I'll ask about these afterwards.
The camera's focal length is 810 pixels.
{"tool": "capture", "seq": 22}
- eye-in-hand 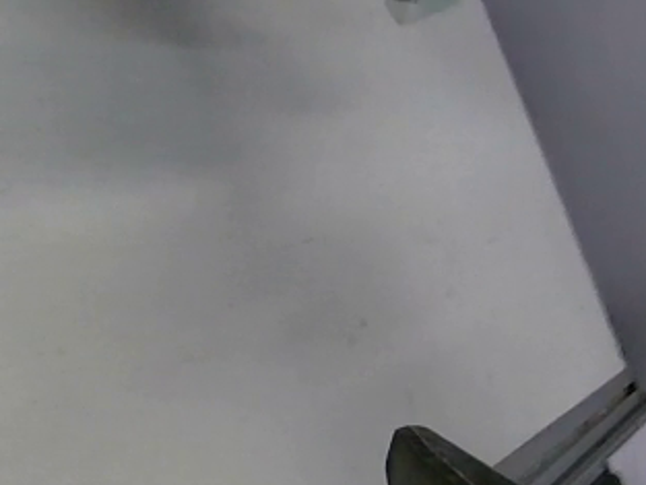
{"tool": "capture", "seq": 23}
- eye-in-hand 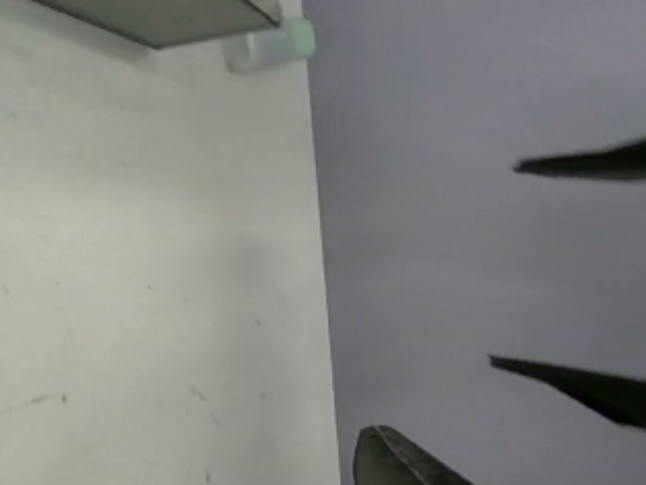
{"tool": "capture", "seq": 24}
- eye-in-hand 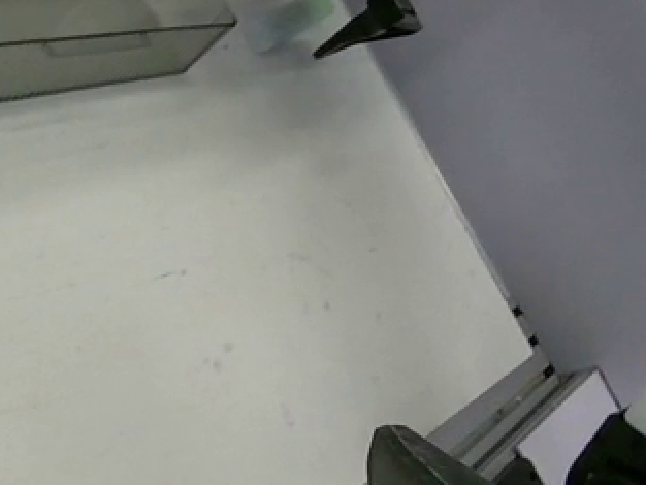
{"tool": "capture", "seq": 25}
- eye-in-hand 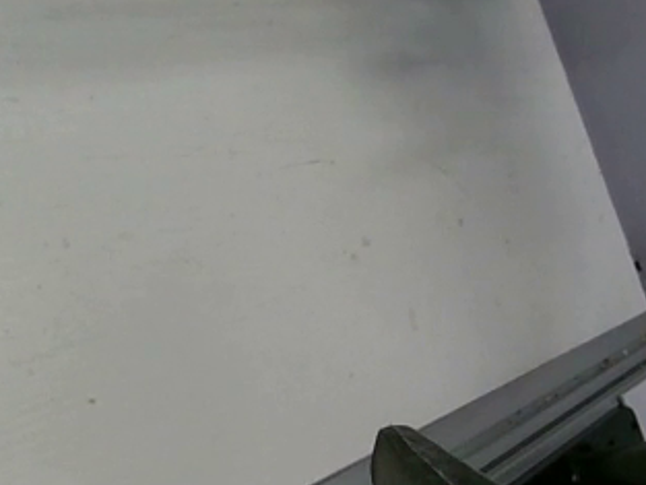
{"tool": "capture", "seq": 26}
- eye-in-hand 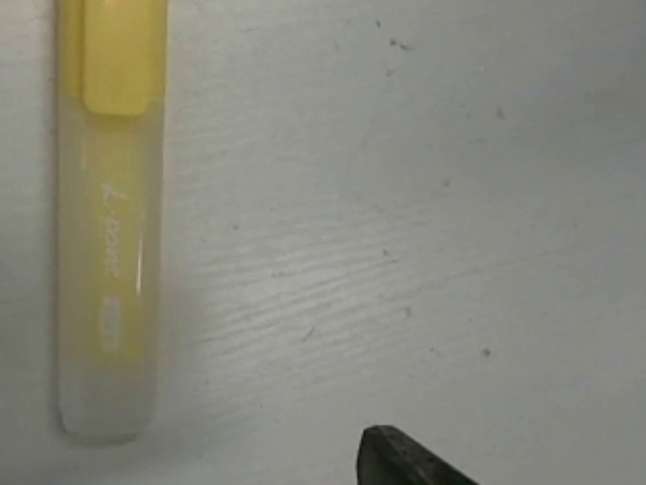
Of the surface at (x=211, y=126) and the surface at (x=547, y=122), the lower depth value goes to the surface at (x=211, y=126).
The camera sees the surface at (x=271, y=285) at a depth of 21 centimetres.
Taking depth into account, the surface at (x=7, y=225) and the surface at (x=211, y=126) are 5 centimetres apart.
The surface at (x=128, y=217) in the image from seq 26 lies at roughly 18 centimetres from the camera.
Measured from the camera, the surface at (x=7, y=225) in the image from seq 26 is 18 centimetres away.
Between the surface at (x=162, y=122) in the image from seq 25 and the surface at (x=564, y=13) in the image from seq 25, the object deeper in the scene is the surface at (x=564, y=13) in the image from seq 25.
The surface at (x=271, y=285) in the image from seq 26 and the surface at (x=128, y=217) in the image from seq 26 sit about 4 centimetres from each other.
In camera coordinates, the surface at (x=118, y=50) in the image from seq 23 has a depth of 29 centimetres.
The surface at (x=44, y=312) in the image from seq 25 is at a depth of 30 centimetres.
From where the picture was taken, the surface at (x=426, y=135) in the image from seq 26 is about 22 centimetres away.
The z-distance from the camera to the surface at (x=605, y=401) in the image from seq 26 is 25 centimetres.
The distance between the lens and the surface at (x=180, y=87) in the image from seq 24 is 52 centimetres.
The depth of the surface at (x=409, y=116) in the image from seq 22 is 56 centimetres.
